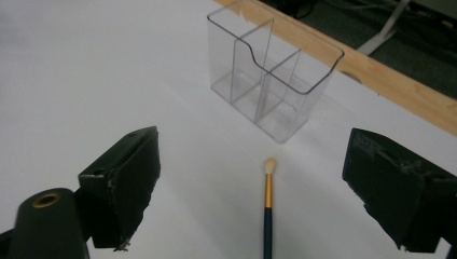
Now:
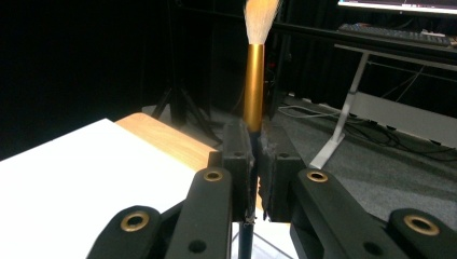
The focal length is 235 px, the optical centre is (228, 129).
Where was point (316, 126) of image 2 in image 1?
[363, 20]
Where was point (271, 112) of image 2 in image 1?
[313, 0]
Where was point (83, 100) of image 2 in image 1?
out of view
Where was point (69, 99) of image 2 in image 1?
out of view
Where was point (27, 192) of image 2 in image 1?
[71, 11]
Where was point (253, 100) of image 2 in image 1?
moved
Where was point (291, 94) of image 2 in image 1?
out of view
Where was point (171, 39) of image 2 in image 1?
out of view
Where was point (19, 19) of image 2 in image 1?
out of view
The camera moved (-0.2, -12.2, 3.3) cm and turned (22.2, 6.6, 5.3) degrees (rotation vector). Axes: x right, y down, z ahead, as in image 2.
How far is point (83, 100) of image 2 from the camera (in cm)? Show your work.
Match in image 1: out of view, so can't triangulate
Depth by eye ≈ 113.4 cm
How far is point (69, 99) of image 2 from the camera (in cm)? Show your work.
Match in image 1: out of view, so can't triangulate
Depth by eye ≈ 107.5 cm
